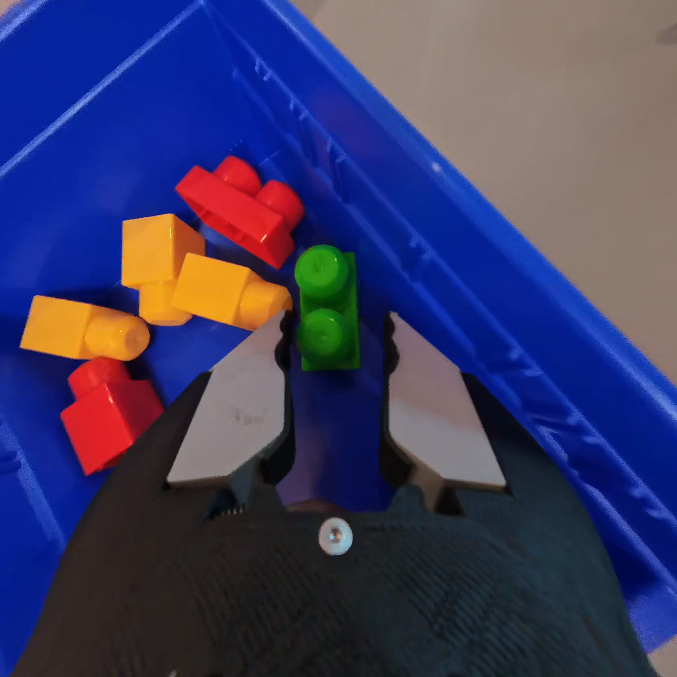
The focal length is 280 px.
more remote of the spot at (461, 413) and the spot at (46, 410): The spot at (46, 410).
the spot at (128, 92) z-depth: 12.5cm.
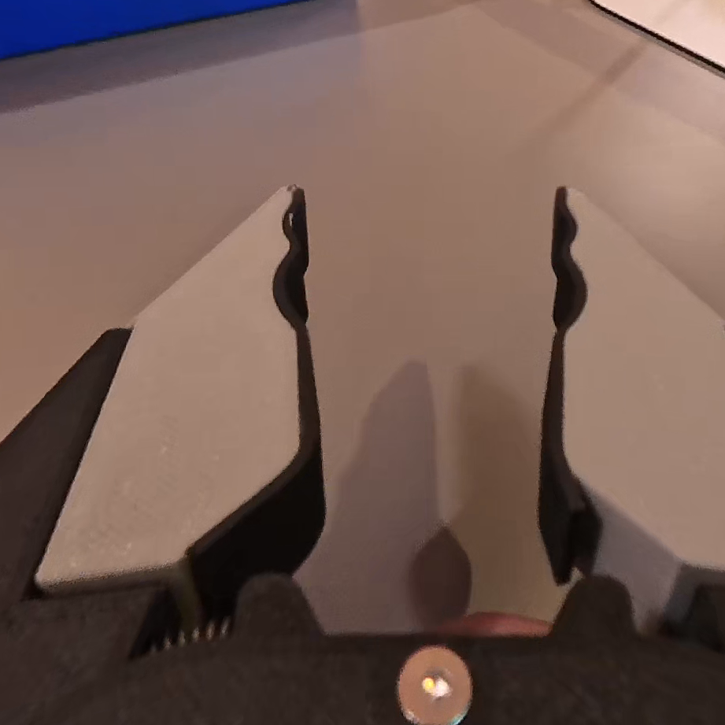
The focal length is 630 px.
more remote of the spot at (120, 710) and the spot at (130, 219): The spot at (130, 219).
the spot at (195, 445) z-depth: 8.0cm.
